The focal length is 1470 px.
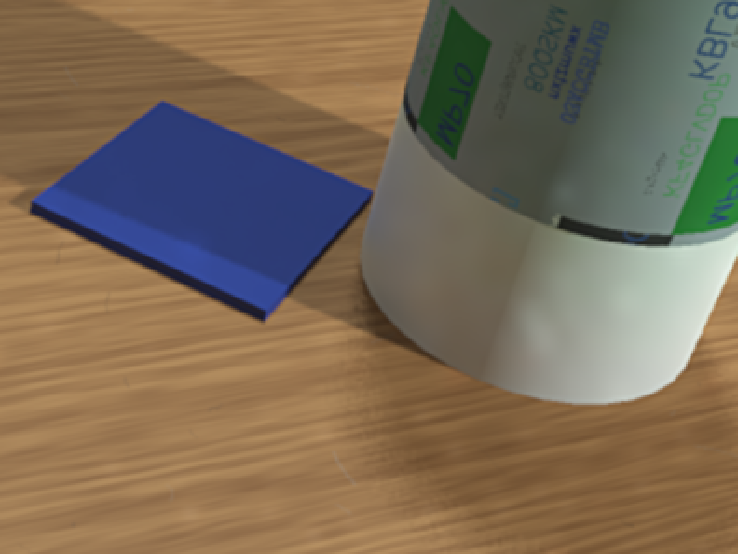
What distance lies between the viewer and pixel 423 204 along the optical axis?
0.30 meters

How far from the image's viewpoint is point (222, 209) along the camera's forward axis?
327 millimetres

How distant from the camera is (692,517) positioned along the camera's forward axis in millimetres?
287

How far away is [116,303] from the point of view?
0.30 m

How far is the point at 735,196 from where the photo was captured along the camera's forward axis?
285 millimetres

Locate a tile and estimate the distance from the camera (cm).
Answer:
(205, 207), 32.6 cm

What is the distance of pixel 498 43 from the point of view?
0.27 meters

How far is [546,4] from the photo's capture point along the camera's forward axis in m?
0.26

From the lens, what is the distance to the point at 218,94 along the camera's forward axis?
37.3 cm
